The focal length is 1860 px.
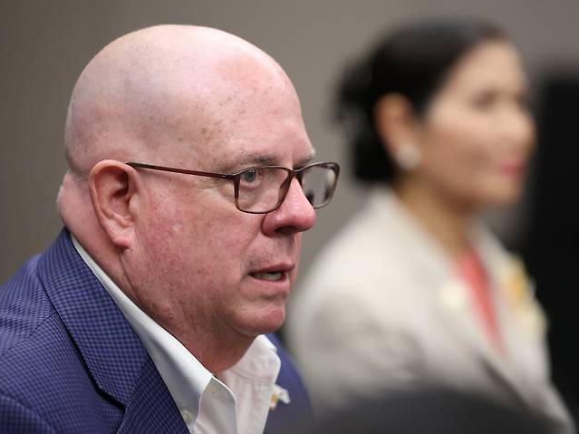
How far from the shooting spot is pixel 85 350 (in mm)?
2801

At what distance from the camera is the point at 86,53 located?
23.3 ft

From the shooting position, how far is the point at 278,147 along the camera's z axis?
2938 mm

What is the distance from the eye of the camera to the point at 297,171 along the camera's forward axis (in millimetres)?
3018

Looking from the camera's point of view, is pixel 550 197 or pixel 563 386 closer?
pixel 563 386

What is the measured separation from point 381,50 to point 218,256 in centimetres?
332

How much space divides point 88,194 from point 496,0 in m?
8.22

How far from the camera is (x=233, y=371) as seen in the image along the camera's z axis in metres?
3.24

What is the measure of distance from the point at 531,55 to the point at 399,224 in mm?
5456

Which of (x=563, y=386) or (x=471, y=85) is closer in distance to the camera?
(x=471, y=85)

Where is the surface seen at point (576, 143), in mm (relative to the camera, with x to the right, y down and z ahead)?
(1673, -428, 10826)

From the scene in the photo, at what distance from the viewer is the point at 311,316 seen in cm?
572

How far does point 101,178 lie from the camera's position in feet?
9.52

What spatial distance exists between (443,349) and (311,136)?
149 inches

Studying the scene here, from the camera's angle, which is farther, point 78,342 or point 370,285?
point 370,285

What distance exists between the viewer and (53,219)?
22.9ft

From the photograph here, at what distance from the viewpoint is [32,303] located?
2.88 metres

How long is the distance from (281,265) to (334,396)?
2.29 meters

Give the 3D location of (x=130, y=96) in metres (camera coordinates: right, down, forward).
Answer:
(-0.24, -0.19, 2.86)

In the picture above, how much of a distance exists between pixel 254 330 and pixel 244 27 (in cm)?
559

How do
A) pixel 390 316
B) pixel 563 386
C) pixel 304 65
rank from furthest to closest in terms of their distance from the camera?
pixel 304 65, pixel 563 386, pixel 390 316

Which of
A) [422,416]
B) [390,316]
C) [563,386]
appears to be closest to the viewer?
[422,416]

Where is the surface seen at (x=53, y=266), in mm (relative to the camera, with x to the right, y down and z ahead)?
(-379, 80, 2989)
